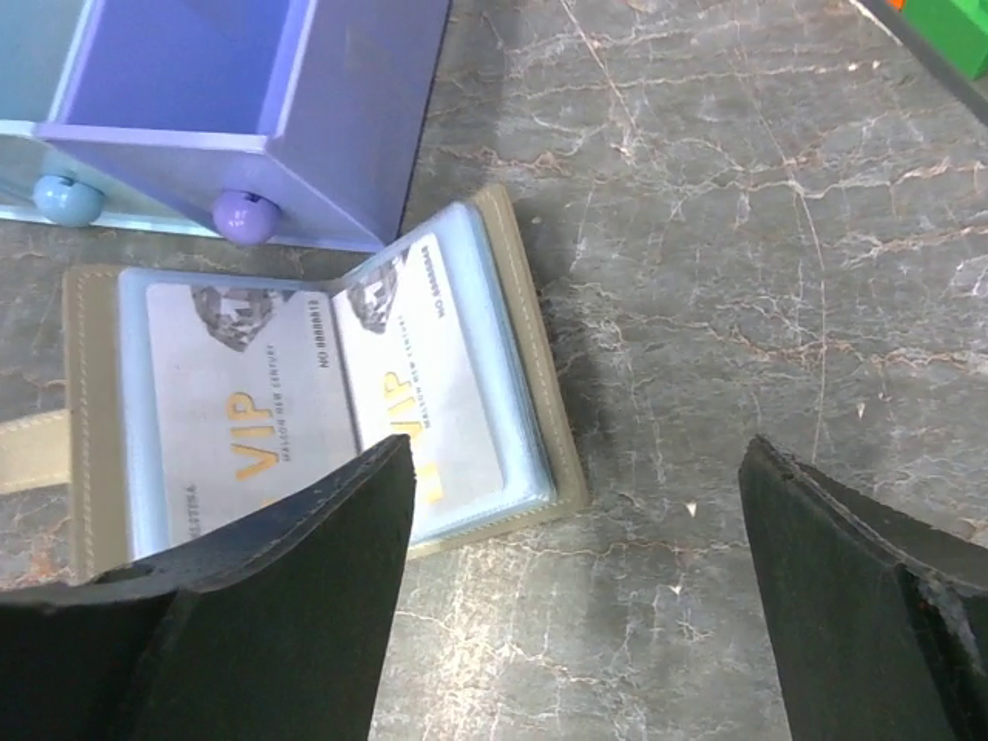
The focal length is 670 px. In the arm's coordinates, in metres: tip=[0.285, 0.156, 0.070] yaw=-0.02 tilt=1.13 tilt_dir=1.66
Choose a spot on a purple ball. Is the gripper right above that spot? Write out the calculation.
Purple ball: at (244, 215)
Going straight down, the gripper lands at: (623, 471)
Error right in the picture: about -0.111 m
Error up in the picture: about 0.077 m
Picture right, in the arm's axes = (cos(yaw), sin(yaw)) = (cos(-0.02), sin(-0.02)) = (1.000, -0.020)
Picture up, in the arm's axes = (-sin(yaw), cos(yaw)) = (0.020, 1.000)
Move = error right * picture right + error up * picture up = -0.111 * (1.000, -0.020) + 0.077 * (0.020, 1.000) = (-0.109, 0.079) m
Goal = tip + move = (0.285, 0.156) + (-0.109, 0.079) = (0.176, 0.235) m
Distance to move = sqrt((-0.109)^2 + 0.079^2) = 0.135 m
Lined up (within 0.02 m)? 0.135 >= 0.02, so no
